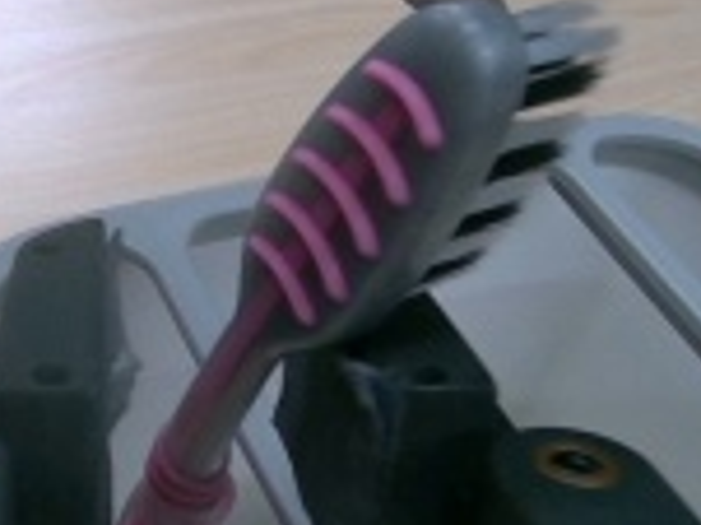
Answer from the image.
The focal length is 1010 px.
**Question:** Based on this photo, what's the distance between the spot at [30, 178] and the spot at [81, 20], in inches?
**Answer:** 3.5 in.

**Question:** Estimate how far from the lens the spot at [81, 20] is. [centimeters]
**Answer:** 36.1 cm.

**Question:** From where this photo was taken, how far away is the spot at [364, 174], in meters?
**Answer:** 0.078 m.

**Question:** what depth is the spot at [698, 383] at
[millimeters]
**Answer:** 174 mm.

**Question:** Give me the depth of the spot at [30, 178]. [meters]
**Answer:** 0.299 m.

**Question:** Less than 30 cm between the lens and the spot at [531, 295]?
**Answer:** Yep.

